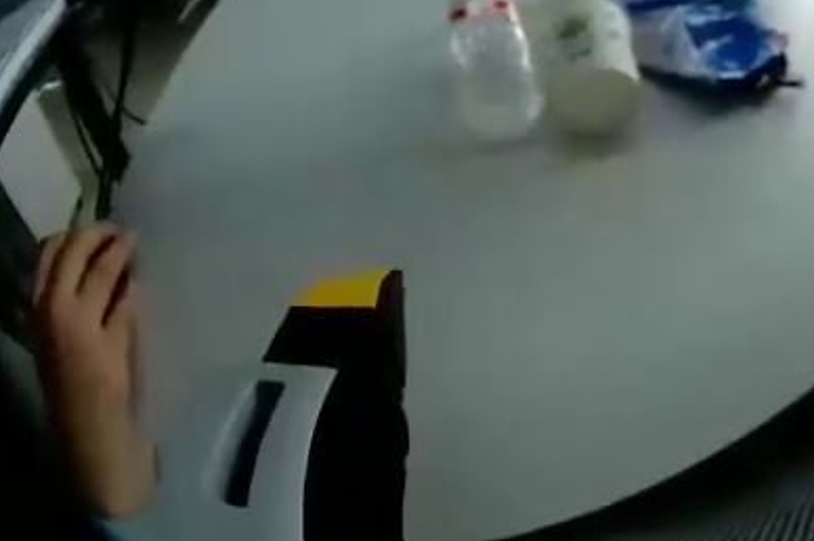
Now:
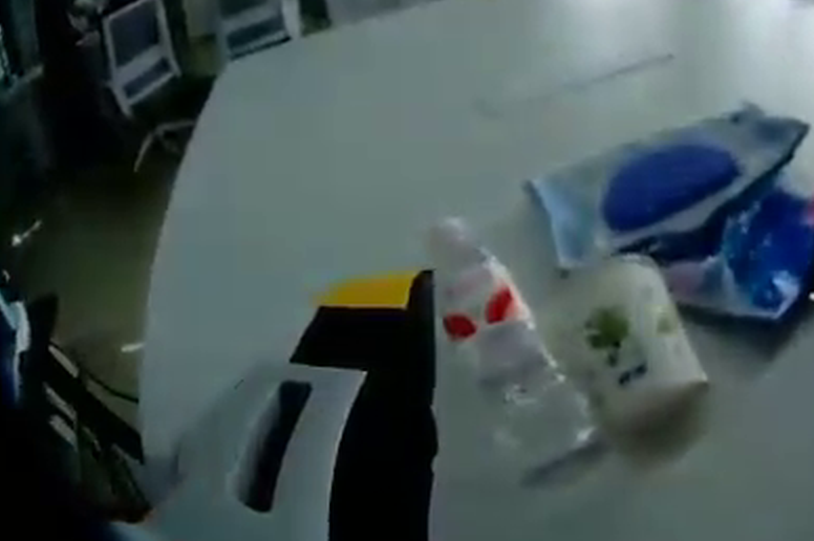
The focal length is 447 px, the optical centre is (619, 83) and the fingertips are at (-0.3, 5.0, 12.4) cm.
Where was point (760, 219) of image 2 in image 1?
[725, 24]
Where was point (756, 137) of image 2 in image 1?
out of view
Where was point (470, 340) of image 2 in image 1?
[466, 22]
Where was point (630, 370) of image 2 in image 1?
[579, 50]
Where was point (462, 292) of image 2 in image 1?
out of view
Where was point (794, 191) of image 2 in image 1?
[762, 24]
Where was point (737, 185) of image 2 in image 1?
out of view
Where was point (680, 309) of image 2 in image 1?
[635, 48]
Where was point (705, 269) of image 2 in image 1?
[664, 30]
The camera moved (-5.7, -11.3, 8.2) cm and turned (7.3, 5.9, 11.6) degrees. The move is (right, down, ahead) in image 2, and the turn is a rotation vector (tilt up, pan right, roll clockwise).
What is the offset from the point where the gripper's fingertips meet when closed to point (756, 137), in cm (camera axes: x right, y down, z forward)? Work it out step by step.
Match in image 1: out of view, so can't triangulate
Estimated depth ≈ 35.7 cm
Right of the camera ≈ 11.3 cm
Down from the camera ≈ 4.5 cm
Offset = (right, down, depth) - fingertips = (11.3, 4.5, 35.7) - (-0.3, 5.0, 12.4) = (11.6, -0.5, 23.3) cm
Between the fingers? no
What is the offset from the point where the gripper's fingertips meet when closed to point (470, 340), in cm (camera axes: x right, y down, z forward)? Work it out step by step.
Match in image 1: (466, 22)
Lens distortion: too large to triangulate
Estimated depth ≈ 19.2 cm
Right of the camera ≈ -7.6 cm
Down from the camera ≈ 13.2 cm
Offset = (right, down, depth) - fingertips = (-7.6, 13.2, 19.2) - (-0.3, 5.0, 12.4) = (-7.3, 8.2, 6.8) cm
Between the fingers? no
